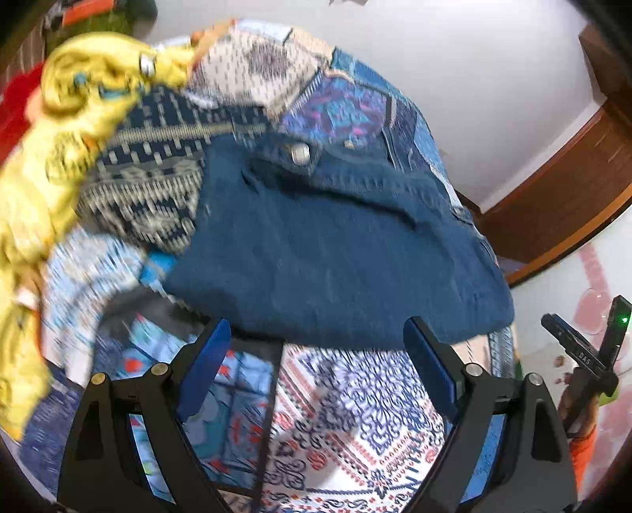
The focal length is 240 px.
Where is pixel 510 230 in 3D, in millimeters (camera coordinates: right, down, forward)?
(1662, -202, 1592)

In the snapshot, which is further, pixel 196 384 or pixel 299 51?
pixel 299 51

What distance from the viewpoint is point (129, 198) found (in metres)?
0.179

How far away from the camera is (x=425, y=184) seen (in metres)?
0.290

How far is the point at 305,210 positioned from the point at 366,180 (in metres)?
0.077

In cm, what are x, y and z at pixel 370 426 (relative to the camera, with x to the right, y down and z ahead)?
(4.3, 13.9, 15.6)

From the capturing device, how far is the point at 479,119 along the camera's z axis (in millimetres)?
1220

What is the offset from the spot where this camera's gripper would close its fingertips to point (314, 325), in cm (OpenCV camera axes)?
(-0.2, 1.9, 4.8)

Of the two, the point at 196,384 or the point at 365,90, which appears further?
the point at 365,90

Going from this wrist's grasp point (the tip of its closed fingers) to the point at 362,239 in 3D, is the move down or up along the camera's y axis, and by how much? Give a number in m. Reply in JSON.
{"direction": "up", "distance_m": 0.050}

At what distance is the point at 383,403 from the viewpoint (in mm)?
175

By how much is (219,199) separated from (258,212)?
0.125ft

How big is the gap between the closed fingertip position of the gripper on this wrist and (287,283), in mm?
60

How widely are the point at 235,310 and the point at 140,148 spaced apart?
0.209 metres

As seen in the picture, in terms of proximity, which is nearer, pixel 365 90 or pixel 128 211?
pixel 128 211

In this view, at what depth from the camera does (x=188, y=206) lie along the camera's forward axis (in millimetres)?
217

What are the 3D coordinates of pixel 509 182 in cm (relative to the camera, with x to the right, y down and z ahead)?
(178.0, -66.6, 164.5)

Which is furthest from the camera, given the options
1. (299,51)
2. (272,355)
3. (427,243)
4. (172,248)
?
(299,51)

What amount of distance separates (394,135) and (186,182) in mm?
414

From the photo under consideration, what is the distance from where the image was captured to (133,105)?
0.662 ft

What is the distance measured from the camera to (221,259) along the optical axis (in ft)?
0.557

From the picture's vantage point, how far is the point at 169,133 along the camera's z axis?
22.5 centimetres

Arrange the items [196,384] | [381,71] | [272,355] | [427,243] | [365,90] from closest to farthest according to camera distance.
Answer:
[196,384] → [272,355] → [427,243] → [365,90] → [381,71]

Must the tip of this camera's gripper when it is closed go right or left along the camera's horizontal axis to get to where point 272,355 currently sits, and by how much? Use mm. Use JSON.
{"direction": "left", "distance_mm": 34}

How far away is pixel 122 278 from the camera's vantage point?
0.174m

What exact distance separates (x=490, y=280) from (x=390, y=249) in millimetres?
247

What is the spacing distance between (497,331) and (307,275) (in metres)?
0.366
